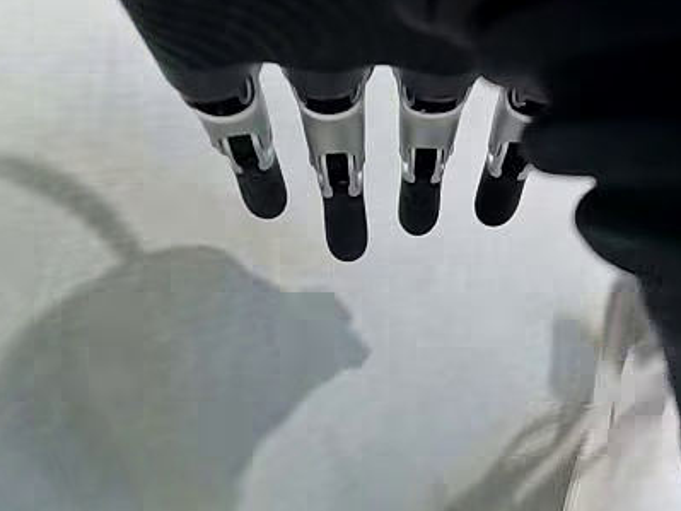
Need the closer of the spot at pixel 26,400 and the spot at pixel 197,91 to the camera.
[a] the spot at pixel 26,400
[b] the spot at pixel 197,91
b
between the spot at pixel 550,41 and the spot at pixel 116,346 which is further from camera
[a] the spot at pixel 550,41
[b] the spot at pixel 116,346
b
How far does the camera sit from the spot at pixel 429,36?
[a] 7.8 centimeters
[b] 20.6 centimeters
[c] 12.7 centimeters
a
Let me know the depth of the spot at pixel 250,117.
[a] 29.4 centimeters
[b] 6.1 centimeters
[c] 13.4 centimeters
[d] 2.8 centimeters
c
